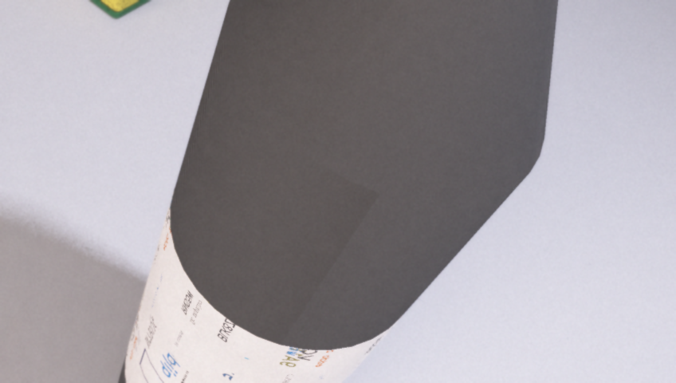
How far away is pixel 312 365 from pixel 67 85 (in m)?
0.294

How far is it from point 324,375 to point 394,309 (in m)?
0.043

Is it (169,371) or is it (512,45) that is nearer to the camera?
(512,45)

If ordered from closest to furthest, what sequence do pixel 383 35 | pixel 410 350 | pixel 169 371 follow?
1. pixel 383 35
2. pixel 169 371
3. pixel 410 350

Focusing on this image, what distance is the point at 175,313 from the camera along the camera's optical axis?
232 mm

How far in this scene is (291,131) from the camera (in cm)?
15.4

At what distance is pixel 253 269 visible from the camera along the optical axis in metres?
0.190

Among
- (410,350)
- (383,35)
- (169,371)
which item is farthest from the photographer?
(410,350)

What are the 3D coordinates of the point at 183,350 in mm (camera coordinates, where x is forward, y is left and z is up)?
(239, 51, -53)

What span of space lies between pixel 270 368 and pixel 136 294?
0.566ft

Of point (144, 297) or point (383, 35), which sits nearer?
point (383, 35)

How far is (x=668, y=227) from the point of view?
564 millimetres

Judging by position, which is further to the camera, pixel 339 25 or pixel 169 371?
pixel 169 371

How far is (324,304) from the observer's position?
193 mm

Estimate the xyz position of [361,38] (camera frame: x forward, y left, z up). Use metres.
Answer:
(0.146, -0.005, 0.031)

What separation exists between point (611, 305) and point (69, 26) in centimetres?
40.9

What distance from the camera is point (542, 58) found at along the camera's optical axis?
0.520 feet

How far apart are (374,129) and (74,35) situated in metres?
0.375

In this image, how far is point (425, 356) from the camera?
1.360 ft

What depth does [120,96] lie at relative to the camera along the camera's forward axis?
451 millimetres

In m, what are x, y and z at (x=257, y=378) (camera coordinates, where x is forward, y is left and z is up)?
(0.231, 0.026, -0.060)

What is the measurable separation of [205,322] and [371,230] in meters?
0.079

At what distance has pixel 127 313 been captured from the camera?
367 millimetres
